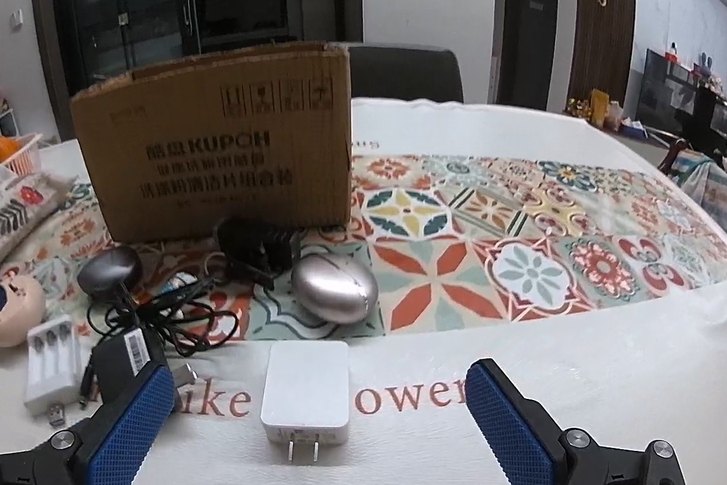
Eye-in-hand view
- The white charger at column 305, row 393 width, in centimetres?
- 4.3 cm
